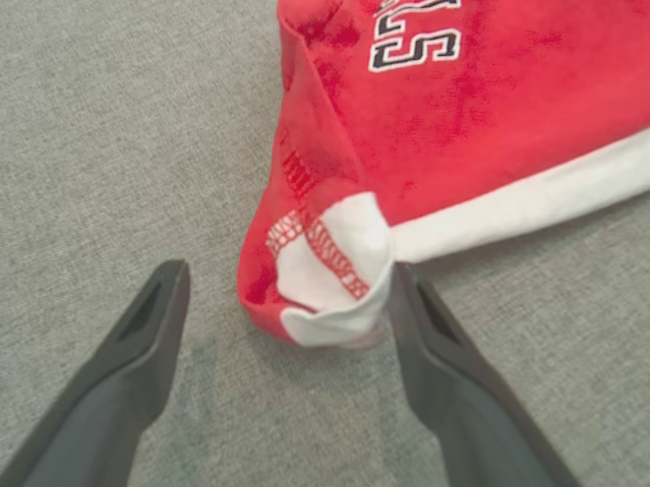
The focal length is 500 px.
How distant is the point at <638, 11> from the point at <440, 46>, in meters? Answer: 0.070 m
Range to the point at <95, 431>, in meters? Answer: 0.067 m
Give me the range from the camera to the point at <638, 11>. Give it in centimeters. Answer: 16.6 cm
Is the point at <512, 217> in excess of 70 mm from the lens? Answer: yes
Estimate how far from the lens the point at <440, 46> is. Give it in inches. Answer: 5.8 in
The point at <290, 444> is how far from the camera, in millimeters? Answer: 112 mm
